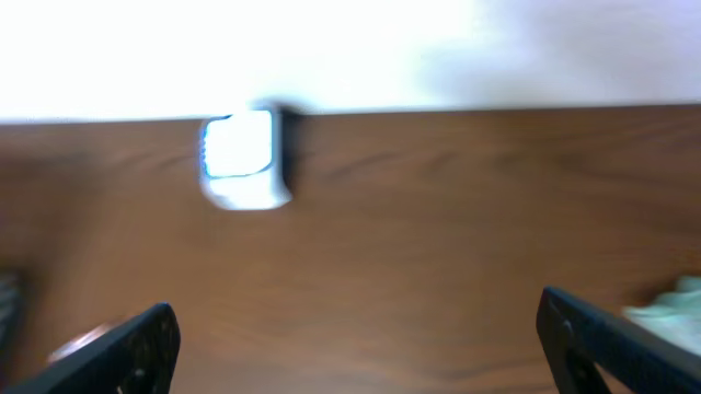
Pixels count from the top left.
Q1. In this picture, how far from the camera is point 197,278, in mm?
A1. 502 mm

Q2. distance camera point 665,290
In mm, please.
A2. 361 mm

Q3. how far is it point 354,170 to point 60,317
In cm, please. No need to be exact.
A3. 50 cm

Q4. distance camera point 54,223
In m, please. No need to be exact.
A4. 0.61 m

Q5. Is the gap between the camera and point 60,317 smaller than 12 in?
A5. no

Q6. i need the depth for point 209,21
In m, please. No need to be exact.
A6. 0.40 m

